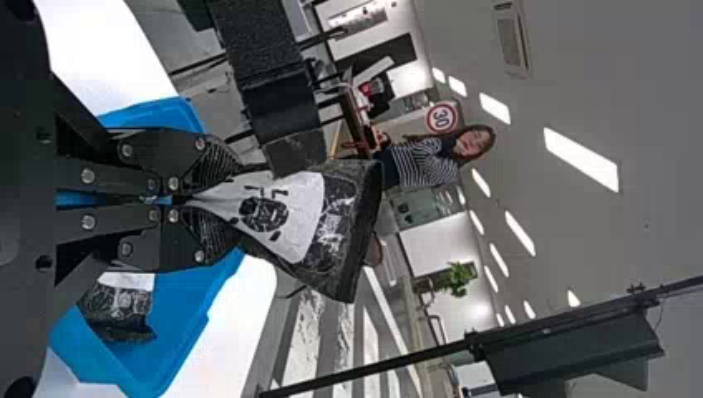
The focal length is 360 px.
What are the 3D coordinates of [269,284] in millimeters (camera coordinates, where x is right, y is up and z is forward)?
(-181, -180, 742)

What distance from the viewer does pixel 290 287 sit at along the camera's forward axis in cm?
271.6

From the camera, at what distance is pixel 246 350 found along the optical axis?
0.586m

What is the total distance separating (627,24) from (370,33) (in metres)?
4.069

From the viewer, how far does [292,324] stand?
8.303 feet

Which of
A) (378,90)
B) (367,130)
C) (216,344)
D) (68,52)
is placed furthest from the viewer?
(378,90)

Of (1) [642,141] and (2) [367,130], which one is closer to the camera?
(2) [367,130]

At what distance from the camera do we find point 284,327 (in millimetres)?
2385

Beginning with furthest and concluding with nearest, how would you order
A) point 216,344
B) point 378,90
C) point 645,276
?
point 645,276 > point 378,90 > point 216,344

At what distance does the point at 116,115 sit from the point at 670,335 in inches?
155.83

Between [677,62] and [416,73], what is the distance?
4.092m

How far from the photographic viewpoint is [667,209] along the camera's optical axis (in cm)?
256.3

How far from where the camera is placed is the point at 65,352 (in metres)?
0.299

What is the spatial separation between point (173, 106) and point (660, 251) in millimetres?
3482

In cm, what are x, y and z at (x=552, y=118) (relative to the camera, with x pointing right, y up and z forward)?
(200.1, 80.7, 365.8)

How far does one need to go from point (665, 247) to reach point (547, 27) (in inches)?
83.00

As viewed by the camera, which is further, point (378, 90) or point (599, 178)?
point (599, 178)

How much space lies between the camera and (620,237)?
318.0 cm

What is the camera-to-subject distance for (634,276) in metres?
3.162

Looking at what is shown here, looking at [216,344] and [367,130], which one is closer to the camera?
[216,344]

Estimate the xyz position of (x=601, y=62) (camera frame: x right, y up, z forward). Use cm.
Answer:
(189.1, 105.0, 276.6)

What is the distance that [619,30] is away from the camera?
2.508 metres

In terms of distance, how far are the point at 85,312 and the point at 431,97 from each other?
20.352 ft
